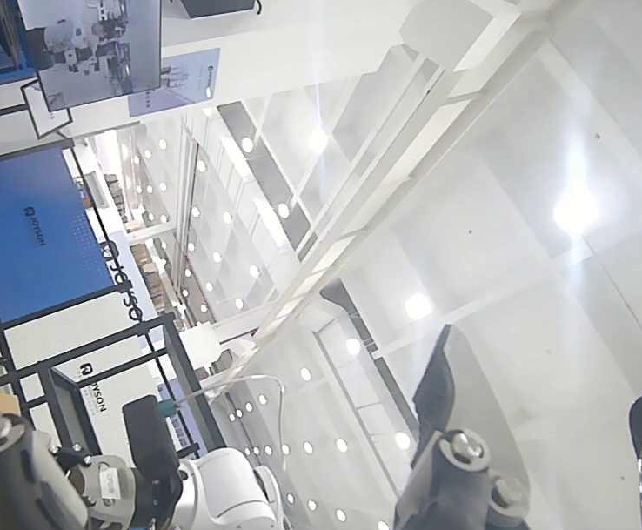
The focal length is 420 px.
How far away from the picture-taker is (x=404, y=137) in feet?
16.329

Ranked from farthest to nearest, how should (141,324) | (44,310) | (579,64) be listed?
(579,64) > (44,310) > (141,324)

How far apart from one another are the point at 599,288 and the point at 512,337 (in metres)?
0.957

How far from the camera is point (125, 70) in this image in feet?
8.703

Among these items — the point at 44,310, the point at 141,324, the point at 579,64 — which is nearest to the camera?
the point at 141,324

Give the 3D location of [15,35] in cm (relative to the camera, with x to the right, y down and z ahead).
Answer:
(-171.2, -133.1, 216.1)

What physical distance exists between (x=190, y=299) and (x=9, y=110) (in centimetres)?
356.6

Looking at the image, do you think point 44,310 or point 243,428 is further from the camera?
point 243,428

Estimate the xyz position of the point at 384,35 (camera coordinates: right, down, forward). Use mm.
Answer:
(606, -2233, 4440)

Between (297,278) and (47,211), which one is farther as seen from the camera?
(297,278)

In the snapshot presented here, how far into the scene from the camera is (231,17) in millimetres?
3498

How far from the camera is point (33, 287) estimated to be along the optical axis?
2913 mm

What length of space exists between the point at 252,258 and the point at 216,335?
1264 millimetres

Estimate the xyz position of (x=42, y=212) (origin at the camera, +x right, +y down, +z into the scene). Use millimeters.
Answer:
(-2314, -467, 3168)

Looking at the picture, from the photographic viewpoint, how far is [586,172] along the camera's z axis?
4673 mm

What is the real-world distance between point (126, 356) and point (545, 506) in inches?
196.65

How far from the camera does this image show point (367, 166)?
5.404 meters

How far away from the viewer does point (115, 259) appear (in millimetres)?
3245

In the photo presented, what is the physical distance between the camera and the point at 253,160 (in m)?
5.742

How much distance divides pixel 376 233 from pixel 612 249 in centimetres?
257.9

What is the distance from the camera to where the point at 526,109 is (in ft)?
16.300

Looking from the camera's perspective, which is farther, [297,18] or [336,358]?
[336,358]

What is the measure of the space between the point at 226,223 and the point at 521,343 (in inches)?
159.57
